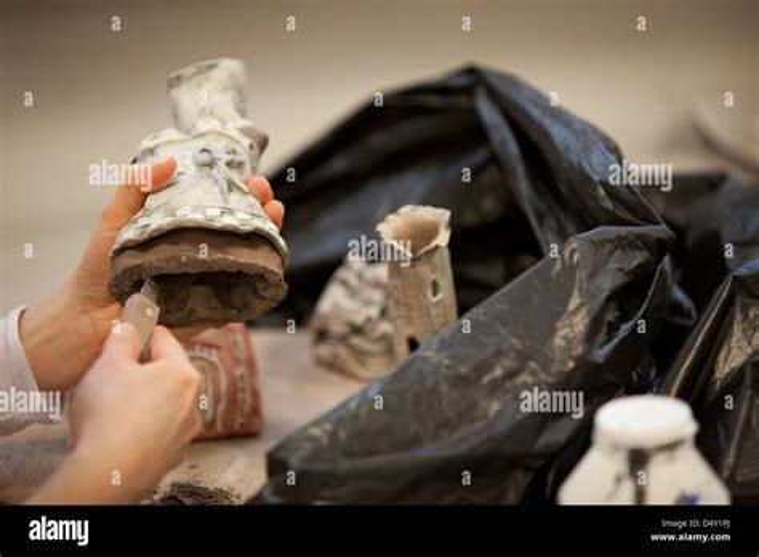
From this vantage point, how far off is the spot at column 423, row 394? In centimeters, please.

130.0 centimeters.

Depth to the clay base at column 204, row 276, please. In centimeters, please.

144.6 centimeters.

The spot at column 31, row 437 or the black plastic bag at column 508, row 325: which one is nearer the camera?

The black plastic bag at column 508, row 325.

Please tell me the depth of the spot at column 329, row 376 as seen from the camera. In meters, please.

1.879 meters.

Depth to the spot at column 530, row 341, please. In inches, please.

52.5 inches.

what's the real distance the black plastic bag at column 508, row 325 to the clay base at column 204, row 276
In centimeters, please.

26.2 centimeters.

